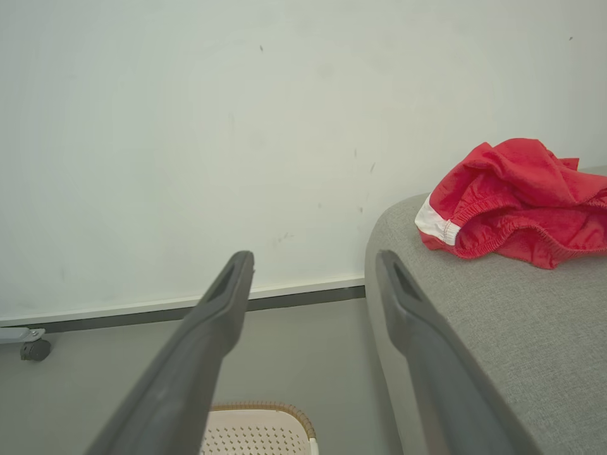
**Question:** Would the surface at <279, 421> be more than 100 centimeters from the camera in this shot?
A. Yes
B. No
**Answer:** B

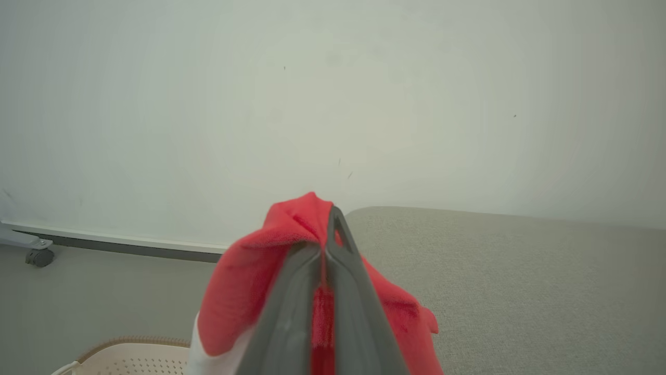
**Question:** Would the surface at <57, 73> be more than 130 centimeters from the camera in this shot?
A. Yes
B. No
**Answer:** B

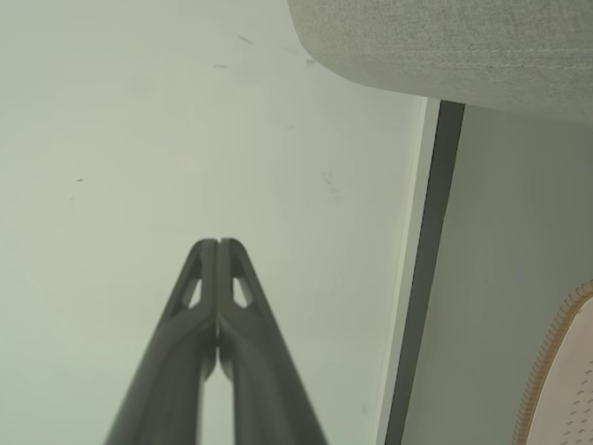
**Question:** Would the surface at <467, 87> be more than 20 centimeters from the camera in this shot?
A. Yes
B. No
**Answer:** A

